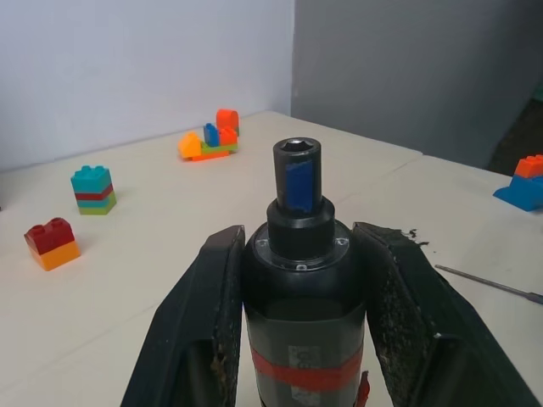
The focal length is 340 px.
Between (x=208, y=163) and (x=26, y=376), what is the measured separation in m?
0.37

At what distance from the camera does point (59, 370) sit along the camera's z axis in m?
0.21

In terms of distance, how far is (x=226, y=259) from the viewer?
0.08m

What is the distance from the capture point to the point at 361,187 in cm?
45.3

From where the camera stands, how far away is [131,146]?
596mm

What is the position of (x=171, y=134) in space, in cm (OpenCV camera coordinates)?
(-19.3, -14.4, 65.7)

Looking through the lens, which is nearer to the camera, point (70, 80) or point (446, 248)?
point (446, 248)

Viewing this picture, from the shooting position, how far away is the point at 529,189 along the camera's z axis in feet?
1.29

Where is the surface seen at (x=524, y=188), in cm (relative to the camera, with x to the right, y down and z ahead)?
(30.6, -2.3, 39.7)

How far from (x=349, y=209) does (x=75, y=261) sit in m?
0.29

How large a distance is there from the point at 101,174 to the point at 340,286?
0.37 metres

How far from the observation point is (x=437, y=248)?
329 millimetres

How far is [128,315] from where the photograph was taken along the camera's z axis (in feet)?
0.83

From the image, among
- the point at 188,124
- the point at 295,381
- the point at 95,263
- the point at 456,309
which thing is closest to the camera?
the point at 456,309

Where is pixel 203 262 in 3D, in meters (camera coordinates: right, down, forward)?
(-0.015, 0.012, 0.076)

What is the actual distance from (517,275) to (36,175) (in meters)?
0.60

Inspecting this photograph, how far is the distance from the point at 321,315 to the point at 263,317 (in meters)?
0.01

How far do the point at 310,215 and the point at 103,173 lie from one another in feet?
1.20

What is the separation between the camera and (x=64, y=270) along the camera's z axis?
299 millimetres

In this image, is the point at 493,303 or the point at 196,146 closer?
the point at 493,303

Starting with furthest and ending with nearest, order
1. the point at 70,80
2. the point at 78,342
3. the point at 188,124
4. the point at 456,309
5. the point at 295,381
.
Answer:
1. the point at 188,124
2. the point at 70,80
3. the point at 78,342
4. the point at 295,381
5. the point at 456,309

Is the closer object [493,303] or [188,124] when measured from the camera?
[493,303]

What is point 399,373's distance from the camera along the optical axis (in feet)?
0.23
